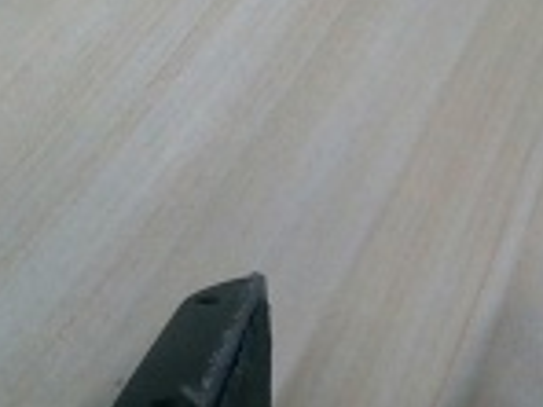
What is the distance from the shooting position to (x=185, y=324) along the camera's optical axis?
0.086 meters

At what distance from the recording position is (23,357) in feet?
0.398

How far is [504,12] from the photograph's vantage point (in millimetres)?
160

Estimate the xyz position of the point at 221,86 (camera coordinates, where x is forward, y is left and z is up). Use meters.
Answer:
(0.147, 0.008, 0.020)

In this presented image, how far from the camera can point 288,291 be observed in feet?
0.421

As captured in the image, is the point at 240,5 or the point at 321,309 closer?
the point at 321,309

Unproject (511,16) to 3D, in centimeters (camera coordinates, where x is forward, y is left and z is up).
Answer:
(15.9, -4.8, 3.7)

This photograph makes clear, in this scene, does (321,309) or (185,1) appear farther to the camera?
(185,1)

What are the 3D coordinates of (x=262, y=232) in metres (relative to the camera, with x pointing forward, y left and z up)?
(0.133, 0.001, -0.005)

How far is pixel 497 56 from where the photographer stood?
0.154 metres

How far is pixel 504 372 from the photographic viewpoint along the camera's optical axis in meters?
0.123

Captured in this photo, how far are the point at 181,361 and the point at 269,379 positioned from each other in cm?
3.5

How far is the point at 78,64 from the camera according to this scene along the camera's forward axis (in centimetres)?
14.8

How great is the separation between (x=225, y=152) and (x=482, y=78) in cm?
5.1

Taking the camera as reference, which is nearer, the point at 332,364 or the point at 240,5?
the point at 332,364

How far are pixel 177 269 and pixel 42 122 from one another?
0.035 metres

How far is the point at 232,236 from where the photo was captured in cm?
13.3

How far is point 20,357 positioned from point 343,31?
0.082 meters

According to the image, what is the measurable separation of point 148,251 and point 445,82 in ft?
0.208

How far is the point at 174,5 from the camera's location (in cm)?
15.5
